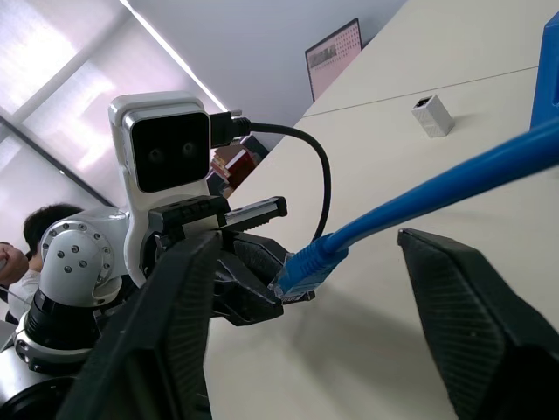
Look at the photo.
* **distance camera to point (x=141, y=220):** 18 cm
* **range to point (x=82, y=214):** 25 cm
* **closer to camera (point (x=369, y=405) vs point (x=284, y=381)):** point (x=369, y=405)
